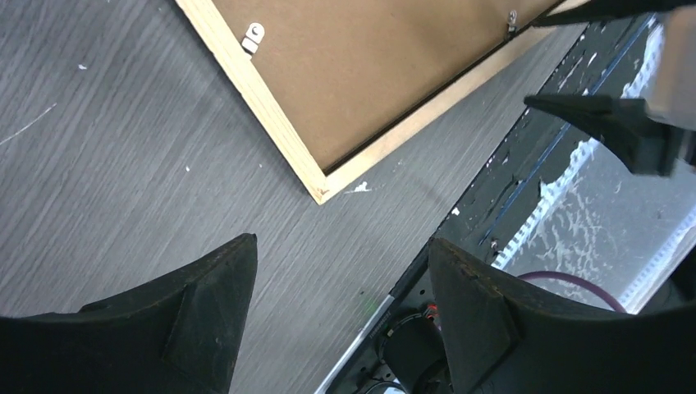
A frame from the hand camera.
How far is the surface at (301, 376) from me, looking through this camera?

about 0.340 m

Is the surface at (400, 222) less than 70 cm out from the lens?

yep

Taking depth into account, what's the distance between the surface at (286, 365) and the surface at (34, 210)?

about 0.229 m

